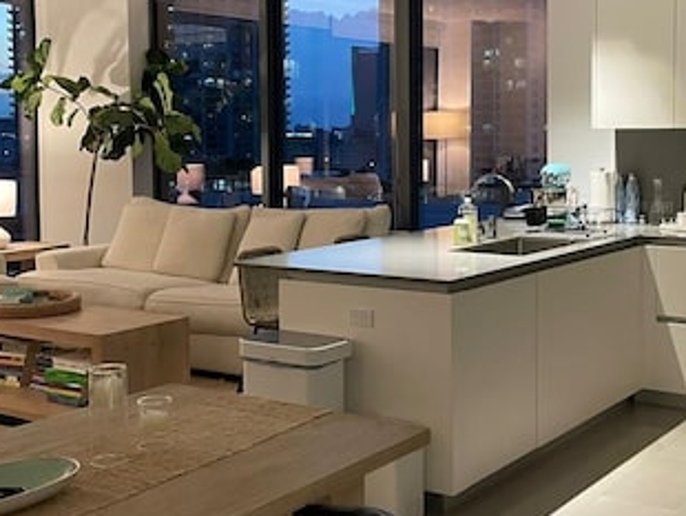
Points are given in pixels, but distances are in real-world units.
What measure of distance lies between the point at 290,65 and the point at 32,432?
5.57 metres

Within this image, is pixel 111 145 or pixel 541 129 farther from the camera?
pixel 111 145

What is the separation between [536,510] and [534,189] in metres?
2.44

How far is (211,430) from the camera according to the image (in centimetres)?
231

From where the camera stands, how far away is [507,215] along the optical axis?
5902 millimetres

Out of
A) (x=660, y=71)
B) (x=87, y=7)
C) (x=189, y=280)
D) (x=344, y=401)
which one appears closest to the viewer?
(x=344, y=401)

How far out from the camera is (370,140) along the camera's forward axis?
711 centimetres

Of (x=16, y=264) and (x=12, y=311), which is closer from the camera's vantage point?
(x=12, y=311)

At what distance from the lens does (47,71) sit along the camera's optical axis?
8.08m

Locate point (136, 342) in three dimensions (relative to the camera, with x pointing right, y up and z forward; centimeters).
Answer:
(-103, -41, 520)

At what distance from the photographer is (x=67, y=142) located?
8140mm

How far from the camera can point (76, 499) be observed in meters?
1.92

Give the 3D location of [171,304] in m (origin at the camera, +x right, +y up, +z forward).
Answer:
(-1.00, -0.26, 6.05)

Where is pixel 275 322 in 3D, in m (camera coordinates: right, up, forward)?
(-0.29, -0.27, 4.49)

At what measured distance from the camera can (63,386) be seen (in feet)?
17.5

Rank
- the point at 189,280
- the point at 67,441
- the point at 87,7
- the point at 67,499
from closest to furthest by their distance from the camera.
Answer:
1. the point at 67,499
2. the point at 67,441
3. the point at 189,280
4. the point at 87,7

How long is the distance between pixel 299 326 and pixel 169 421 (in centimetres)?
177

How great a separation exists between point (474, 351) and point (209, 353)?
245 cm

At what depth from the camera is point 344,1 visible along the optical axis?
7.11 m

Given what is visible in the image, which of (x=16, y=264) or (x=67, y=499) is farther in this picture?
(x=16, y=264)

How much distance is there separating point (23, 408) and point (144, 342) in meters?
0.72

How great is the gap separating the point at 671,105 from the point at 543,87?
98 centimetres

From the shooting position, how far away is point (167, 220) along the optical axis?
7.07 metres
